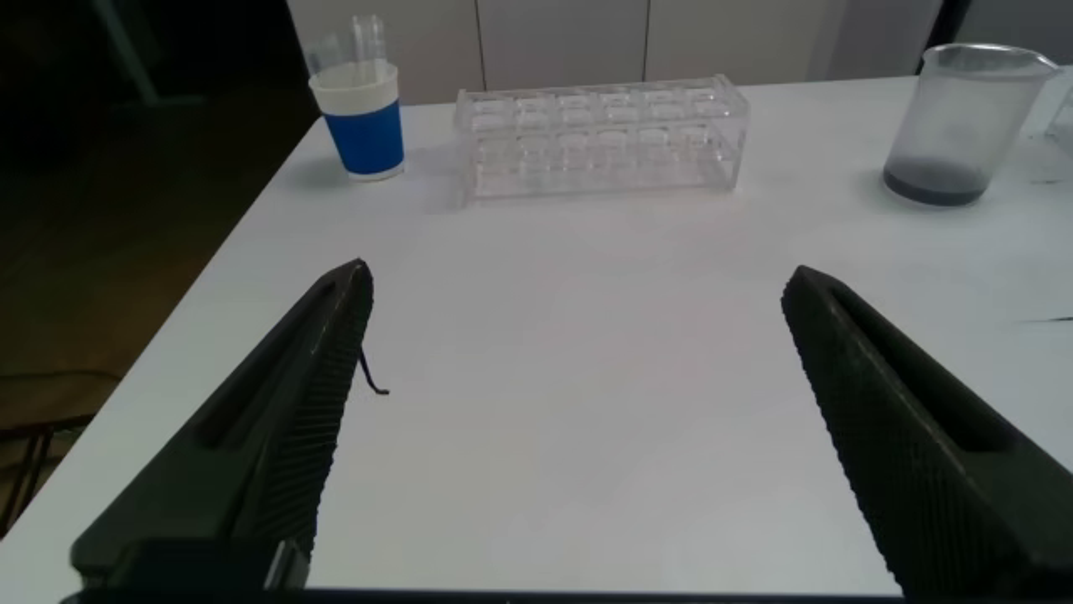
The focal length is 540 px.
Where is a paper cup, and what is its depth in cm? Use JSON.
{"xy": [356, 86], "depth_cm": 46.4}
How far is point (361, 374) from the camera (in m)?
0.331
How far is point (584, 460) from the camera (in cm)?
27.8
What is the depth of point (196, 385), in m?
0.333
